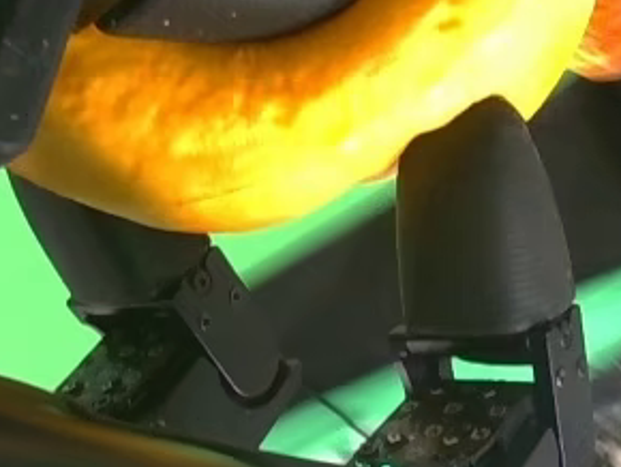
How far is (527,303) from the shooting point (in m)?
0.107

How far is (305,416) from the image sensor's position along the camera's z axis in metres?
0.864

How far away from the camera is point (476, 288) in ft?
0.349

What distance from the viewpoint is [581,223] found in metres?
0.841

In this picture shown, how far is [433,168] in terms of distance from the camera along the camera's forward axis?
10.8 cm

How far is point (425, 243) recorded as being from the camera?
10.9cm

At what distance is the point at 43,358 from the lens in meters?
0.567

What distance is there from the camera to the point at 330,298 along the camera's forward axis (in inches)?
34.41
